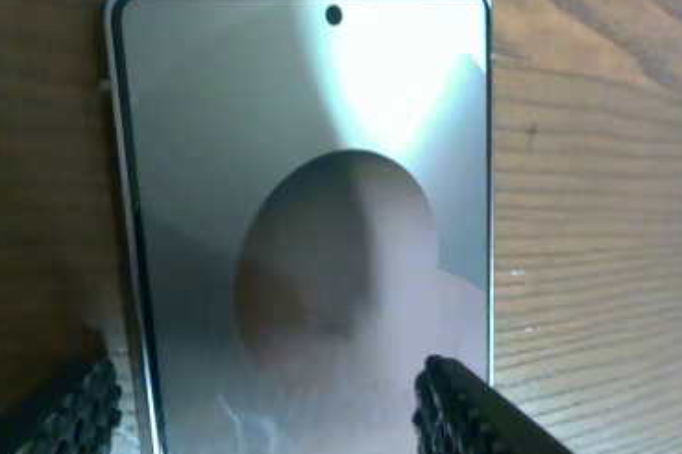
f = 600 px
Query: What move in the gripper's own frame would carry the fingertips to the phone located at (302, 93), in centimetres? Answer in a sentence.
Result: Expressed in the hand's own frame, the displacement to the phone is 0.7 centimeters right, 4.1 centimeters up and 2.8 centimeters forward.
